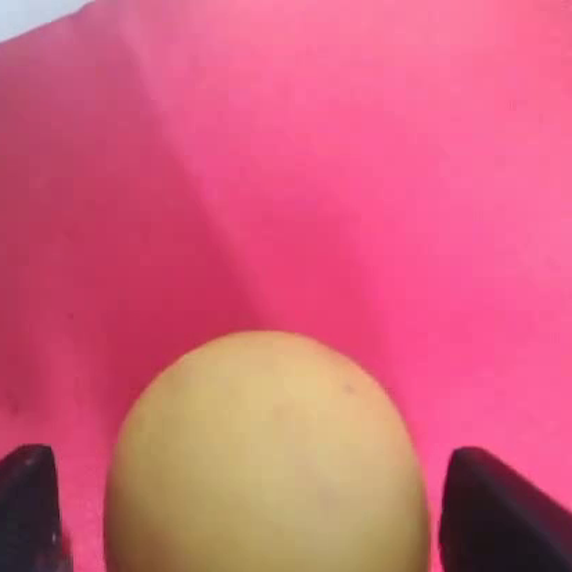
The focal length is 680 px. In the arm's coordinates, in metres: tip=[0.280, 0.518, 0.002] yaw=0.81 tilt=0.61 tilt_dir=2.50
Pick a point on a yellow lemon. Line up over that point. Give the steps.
Yellow lemon: pixel (265, 486)
Where the gripper would land: (244, 486)
Gap right in the picture ≈ 0.004 m
Gap up in the picture ≈ 0.001 m
Picture right, in the arm's axes = (cos(yaw), sin(yaw)) = (cos(0.81), sin(0.81)) = (0.689, 0.724)
Picture up, in the arm's axes = (-sin(yaw), cos(yaw)) = (-0.724, 0.689)
Move = gap right × picture right + gap up × picture up = 0.004 × (0.689, 0.724) + 0.001 × (-0.724, 0.689) = (0.002, 0.004) m
Goal = tip + move = (0.280, 0.518) + (0.002, 0.004) = (0.282, 0.522) m
Distance to move = √(0.002² + 0.004²) = 0.004 m
Lined up to begin with (within 0.02 m)? 0.004 < 0.02, so yes
